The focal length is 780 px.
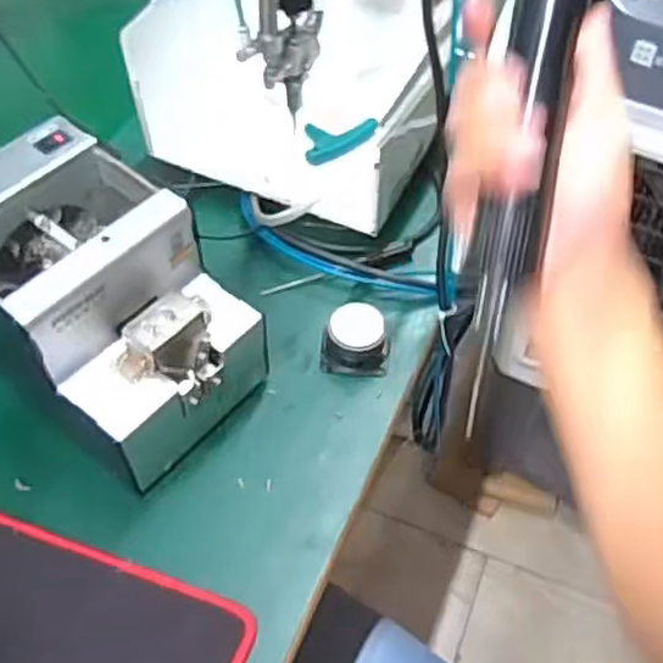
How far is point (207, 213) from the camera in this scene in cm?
69.7

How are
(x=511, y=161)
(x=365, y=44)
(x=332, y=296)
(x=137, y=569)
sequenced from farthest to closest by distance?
1. (x=365, y=44)
2. (x=332, y=296)
3. (x=137, y=569)
4. (x=511, y=161)

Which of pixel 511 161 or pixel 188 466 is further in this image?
pixel 188 466

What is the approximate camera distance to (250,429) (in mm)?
562

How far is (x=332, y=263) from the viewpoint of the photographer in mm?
644

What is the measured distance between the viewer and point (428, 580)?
1.227 meters

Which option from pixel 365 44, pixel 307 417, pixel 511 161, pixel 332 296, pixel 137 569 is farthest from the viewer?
pixel 365 44

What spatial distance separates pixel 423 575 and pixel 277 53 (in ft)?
3.061

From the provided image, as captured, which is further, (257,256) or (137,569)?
(257,256)

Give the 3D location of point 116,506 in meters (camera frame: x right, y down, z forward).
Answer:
(-0.140, 0.116, 0.528)

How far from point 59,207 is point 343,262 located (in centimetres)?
22.3

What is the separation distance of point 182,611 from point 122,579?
43 millimetres

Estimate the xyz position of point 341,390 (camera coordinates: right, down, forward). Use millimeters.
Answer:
(9, 45, 583)

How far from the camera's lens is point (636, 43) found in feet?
2.126

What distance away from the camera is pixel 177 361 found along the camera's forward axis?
50.2 cm

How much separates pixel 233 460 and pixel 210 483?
2.2 centimetres

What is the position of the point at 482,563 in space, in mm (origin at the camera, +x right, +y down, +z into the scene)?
(244, 373, 1229)

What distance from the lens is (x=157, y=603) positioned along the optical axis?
48.2 centimetres

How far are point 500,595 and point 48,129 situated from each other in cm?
98.6

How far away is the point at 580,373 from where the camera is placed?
0.387 meters

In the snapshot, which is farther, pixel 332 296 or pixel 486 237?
pixel 332 296

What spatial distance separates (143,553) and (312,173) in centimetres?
34.0

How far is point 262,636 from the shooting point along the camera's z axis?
47.8 centimetres
